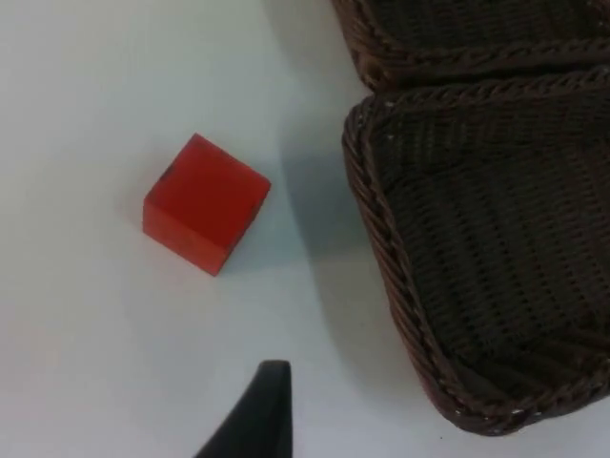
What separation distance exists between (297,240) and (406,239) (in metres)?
0.068

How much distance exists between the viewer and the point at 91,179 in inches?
13.47

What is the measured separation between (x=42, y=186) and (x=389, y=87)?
21.2cm

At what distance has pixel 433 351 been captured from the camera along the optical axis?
291 mm

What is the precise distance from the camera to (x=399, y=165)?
37.8cm

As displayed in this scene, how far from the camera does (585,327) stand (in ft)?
1.227

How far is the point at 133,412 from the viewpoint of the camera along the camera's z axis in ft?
1.003

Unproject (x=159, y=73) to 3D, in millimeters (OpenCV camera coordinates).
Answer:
(-96, -106, 378)

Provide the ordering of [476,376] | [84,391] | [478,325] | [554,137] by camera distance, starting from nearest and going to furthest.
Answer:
[84,391] → [476,376] → [478,325] → [554,137]

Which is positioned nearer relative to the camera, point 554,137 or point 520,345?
point 520,345

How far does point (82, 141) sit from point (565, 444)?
34.6 centimetres

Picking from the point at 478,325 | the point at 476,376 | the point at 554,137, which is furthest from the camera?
the point at 554,137

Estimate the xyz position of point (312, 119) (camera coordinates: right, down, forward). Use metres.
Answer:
(0.002, -0.081, 0.396)

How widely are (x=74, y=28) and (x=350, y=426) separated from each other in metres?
0.297

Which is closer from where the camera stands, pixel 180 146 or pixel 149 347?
pixel 149 347

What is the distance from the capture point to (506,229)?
39.0 centimetres

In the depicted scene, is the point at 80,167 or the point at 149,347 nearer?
the point at 149,347

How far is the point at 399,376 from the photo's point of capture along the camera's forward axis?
13.81 inches

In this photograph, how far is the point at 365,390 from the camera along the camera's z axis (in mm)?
342

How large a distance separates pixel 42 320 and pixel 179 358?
0.241 feet

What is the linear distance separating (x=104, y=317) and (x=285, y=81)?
0.196 meters

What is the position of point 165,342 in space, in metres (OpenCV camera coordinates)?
(-0.079, 0.056, 0.322)

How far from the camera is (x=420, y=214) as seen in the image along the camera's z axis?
37.6 cm
